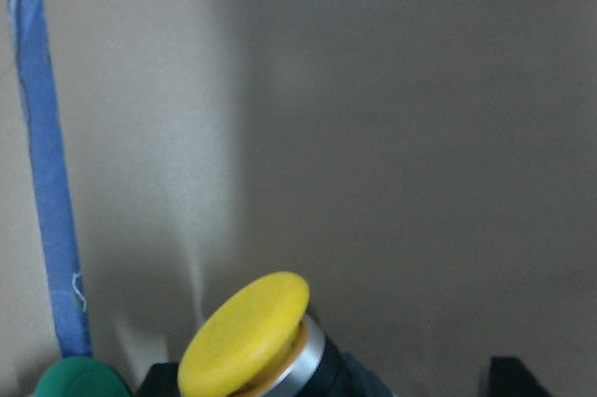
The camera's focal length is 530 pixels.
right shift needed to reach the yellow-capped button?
no
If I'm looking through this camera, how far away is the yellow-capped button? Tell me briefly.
About 0.119 m.
